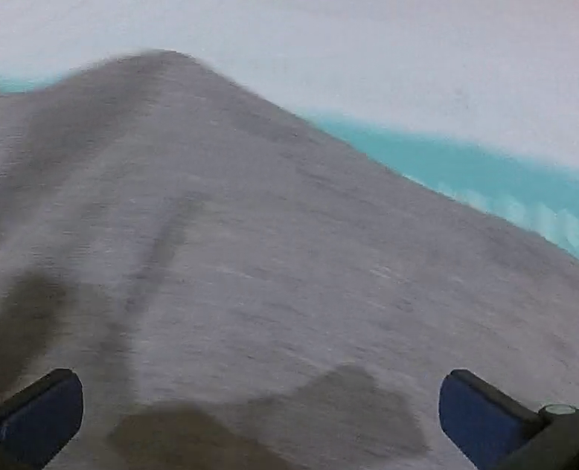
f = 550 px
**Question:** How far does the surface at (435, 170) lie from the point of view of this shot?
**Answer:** 0.261 meters

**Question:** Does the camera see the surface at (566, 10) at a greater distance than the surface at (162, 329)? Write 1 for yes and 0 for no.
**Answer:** 1

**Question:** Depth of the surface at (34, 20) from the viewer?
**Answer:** 0.324 meters

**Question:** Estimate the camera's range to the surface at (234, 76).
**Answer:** 0.292 meters

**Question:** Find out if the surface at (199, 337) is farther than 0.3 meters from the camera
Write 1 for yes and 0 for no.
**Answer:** 0

